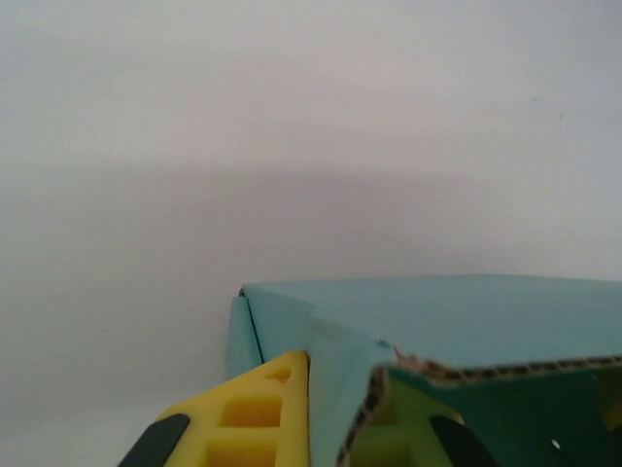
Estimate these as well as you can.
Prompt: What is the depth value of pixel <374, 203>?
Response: 9.7 inches.

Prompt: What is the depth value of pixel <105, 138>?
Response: 8.0 inches.

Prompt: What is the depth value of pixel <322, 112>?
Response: 10.2 inches.

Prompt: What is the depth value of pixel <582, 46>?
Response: 16.7 inches.

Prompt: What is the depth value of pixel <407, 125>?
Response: 11.1 inches.

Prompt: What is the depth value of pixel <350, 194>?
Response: 9.5 inches.

